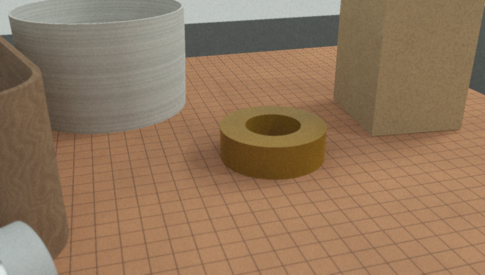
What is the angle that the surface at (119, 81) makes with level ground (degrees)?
88°

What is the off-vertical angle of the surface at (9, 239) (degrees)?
79°

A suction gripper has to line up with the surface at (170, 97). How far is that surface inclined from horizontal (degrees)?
87°

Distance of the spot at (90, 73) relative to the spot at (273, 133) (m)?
0.12 metres

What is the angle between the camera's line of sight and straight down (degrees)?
66°

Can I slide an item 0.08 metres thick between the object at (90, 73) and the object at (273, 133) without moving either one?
No

